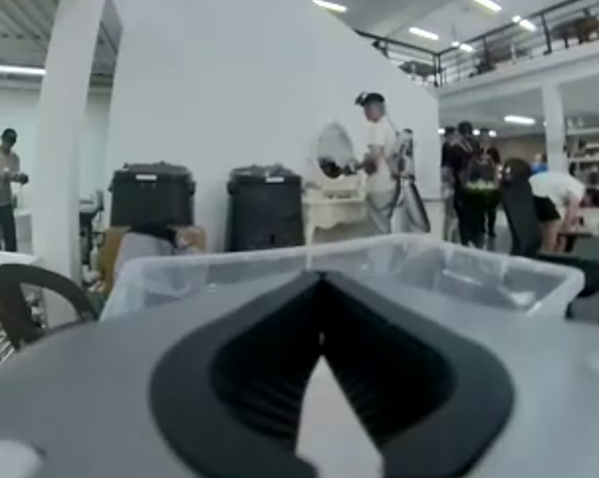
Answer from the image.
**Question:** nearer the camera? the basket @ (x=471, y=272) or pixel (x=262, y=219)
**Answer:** basket @ (x=471, y=272)

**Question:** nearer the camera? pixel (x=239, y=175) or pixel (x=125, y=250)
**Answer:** pixel (x=125, y=250)

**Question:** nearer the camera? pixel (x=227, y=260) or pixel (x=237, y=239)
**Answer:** pixel (x=227, y=260)

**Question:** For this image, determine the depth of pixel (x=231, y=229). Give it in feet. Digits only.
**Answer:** 7.5

